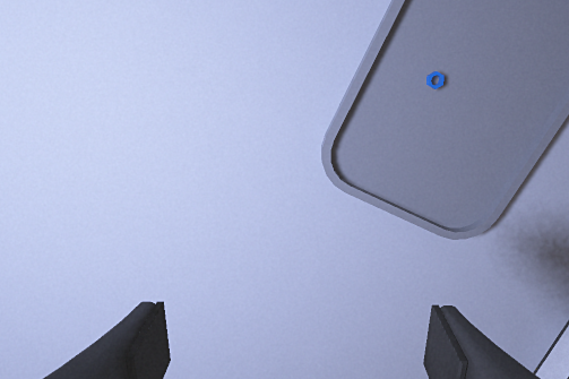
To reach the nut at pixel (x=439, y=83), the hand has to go right.
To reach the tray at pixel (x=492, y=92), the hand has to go right.
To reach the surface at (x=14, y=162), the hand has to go left.
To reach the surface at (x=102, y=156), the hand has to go left.
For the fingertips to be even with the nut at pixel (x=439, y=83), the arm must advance 19.0 centimeters.
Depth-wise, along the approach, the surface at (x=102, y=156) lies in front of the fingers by 19.5 centimeters.
